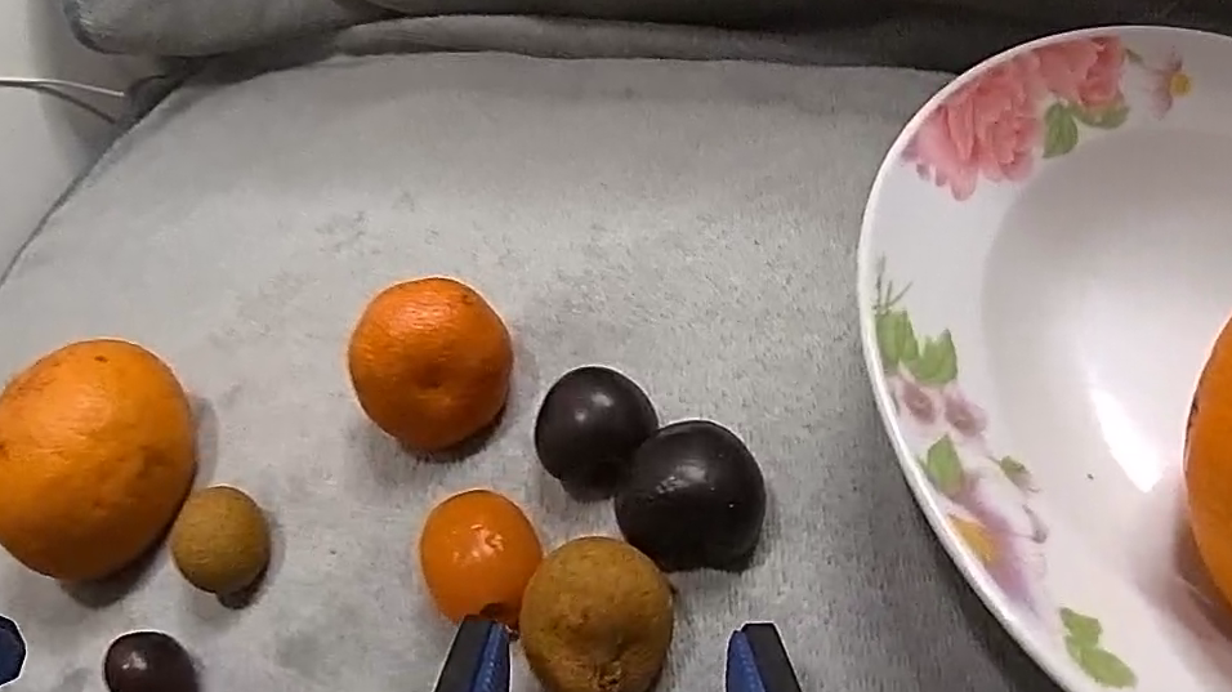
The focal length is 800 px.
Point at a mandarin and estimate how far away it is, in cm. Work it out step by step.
Pixel: (428, 364)
Edge pixels: (387, 289), (477, 439)
Size in pixels = √((477 − 387)² + (439 − 289)²) = 175 px
True size ≈ 3.8 cm
Depth = focal length × true size / size in pixels = 800 × 3.8 / 175 = 17.4 cm
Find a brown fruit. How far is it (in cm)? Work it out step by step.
Pixel: (596, 621)
Edge pixels: (520, 607), (670, 645)
Size in pixels = √((670 − 520)² + (645 − 607)²) = 155 px
True size ≈ 2.6 cm
Depth = focal length × true size / size in pixels = 800 × 2.6 / 155 = 13.4 cm
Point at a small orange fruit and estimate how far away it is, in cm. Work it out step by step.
Pixel: (477, 552)
Edge pixels: (454, 623), (499, 494)
Size in pixels = √((499 − 454)² + (623 − 494)²) = 137 px
True size ≈ 2.6 cm
Depth = focal length × true size / size in pixels = 800 × 2.6 / 137 = 15.2 cm
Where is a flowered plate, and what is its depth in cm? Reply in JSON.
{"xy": [937, 349], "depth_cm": 12.9}
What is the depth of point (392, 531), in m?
0.172
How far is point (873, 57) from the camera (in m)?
0.214
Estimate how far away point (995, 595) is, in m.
0.098
